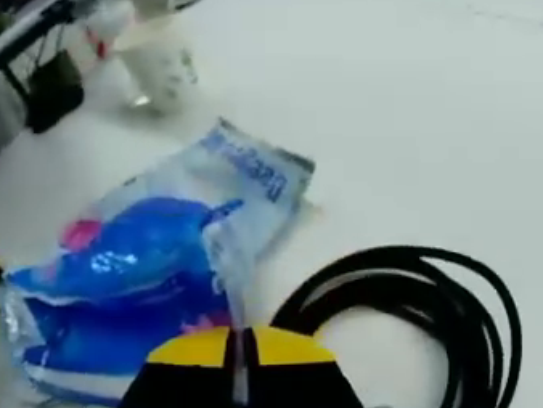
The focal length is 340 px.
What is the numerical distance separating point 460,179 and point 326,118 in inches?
4.18

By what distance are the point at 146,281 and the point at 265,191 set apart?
0.262 feet

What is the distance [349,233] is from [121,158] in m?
0.210

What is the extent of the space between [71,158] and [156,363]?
1.000 feet

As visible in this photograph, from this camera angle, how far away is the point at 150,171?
240mm

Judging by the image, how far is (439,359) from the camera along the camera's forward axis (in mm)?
119

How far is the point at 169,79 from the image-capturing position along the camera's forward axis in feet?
0.906

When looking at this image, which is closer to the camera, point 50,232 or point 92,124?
point 50,232

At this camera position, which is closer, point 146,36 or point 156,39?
point 156,39

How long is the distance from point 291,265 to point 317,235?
22mm

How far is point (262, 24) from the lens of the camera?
0.406m

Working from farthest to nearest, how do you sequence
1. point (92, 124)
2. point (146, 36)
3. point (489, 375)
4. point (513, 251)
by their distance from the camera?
1. point (92, 124)
2. point (146, 36)
3. point (513, 251)
4. point (489, 375)

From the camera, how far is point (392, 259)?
5.91 inches

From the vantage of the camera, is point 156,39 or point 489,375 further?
point 156,39

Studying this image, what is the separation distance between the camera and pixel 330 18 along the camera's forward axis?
0.368 metres

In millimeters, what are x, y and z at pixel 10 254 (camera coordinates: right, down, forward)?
(-225, 50, 232)

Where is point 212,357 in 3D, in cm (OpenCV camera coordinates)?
(-1.5, 4.3, 8.8)

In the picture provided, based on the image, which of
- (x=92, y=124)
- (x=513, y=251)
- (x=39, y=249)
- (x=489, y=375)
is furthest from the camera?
(x=92, y=124)

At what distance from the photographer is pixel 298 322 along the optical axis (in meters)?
0.144

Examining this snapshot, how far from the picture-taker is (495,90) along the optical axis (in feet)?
0.686

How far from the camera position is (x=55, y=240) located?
22.9 cm

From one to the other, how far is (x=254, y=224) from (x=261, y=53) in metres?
0.238

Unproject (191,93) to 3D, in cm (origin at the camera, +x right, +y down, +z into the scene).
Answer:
(-7.4, -10.4, 30.3)
